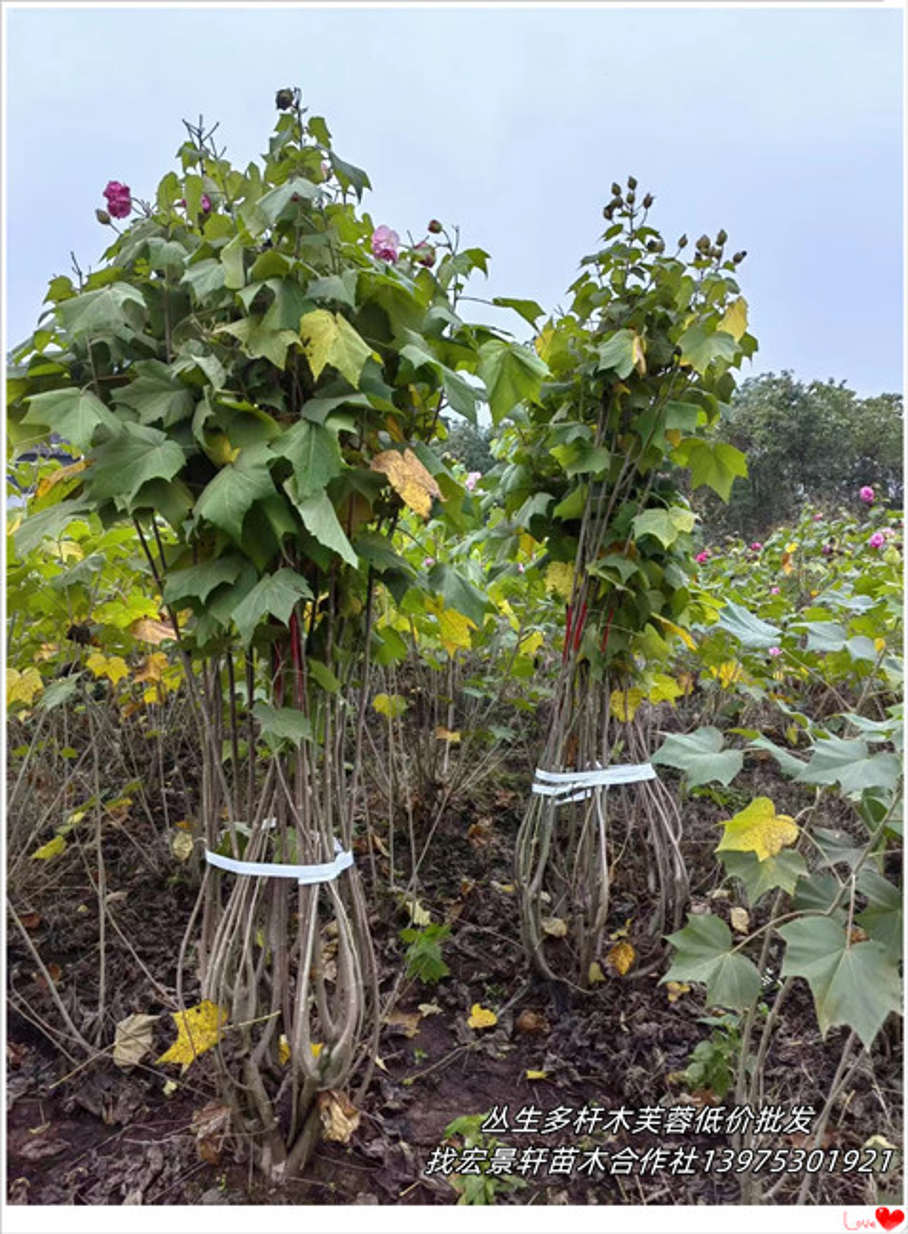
how about the white tape on stems near (285, 870), is it farther than 3 ft from the camera
Reply YES or NO. YES
Along the viewing direction, how far away is pixel (578, 974)? Maybe 7.0 ft.
depth of the yellow leaf near (758, 830) Roughly 4.5 ft from the viewpoint.
